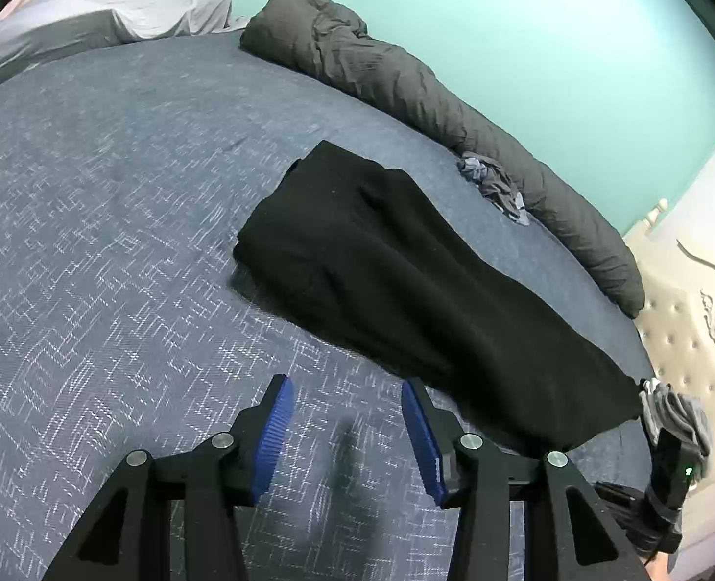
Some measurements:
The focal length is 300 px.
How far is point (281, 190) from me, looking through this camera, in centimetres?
approximately 20.2 centimetres

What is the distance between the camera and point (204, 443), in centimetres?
approximately 6.7 centimetres

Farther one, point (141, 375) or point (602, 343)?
point (602, 343)

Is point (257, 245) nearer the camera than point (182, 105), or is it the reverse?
point (257, 245)

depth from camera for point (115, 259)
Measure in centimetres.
approximately 13.5 centimetres

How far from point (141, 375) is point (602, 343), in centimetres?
approximately 87.8 centimetres

